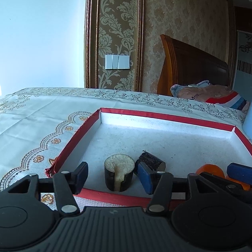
If you stretched a string from the point at (62, 84) straight to the red-rimmed tray at (165, 116), how long would it be?
A. 222 centimetres
B. 69 centimetres
C. 124 centimetres
Answer: B
does the red-rimmed tray at (165, 116) sit closer to the lens than the point at (120, 7) does
A. Yes
B. No
Answer: A
Going by depth from the camera, is the point at (183, 182) the nearer one relative to the tablecloth at (15, 120)?
A. No
B. Yes
Answer: B
So which is further, the point at (62, 84) or the point at (70, 160)?
A. the point at (62, 84)
B. the point at (70, 160)
Answer: A
Is the point at (121, 32) or is the point at (32, 95) the farther one from the camera?
A. the point at (121, 32)
B. the point at (32, 95)
Answer: A
How far is the point at (75, 16) from where the picture was taken?
A. 63 centimetres
B. 36 centimetres
C. 110 centimetres
D. 20 centimetres
Answer: A
how far the tablecloth at (15, 120) from the point at (121, 32)
A. 190 centimetres
B. 79 centimetres
C. 294 centimetres
D. 123 centimetres
Answer: B
